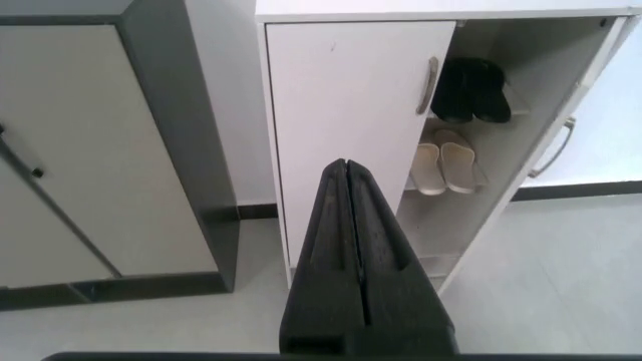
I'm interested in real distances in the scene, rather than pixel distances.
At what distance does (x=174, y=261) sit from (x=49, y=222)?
288 mm

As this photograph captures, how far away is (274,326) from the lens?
1.037 m

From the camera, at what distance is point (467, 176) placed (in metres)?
0.898

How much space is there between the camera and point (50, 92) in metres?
0.505

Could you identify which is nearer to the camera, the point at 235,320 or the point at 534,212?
the point at 235,320

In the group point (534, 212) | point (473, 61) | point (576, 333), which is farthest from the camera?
point (534, 212)

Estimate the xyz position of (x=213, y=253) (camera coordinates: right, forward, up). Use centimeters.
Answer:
(-27.7, 88.5, -17.7)

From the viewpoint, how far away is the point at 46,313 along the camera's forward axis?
1.047 metres

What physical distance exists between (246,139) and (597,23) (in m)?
0.839

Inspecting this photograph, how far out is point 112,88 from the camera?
0.504 meters

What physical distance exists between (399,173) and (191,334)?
0.797 metres

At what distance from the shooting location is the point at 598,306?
1085 mm

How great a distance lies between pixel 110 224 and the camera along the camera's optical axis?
75.4cm

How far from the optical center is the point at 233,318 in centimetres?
104.8

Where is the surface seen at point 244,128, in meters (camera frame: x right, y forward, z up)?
(-0.217, 0.987, 0.171)

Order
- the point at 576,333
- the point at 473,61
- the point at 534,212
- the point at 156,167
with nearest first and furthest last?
the point at 156,167, the point at 473,61, the point at 576,333, the point at 534,212

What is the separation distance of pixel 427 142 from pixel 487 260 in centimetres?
53.2

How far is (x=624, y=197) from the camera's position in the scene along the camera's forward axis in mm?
1373

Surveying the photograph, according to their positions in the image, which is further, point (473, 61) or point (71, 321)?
point (71, 321)

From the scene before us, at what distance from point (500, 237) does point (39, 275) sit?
58.22 inches

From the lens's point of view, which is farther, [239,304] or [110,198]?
[239,304]

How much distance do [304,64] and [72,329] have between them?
3.566ft

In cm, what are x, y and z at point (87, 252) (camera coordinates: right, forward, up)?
(-57.5, 83.3, -16.4)
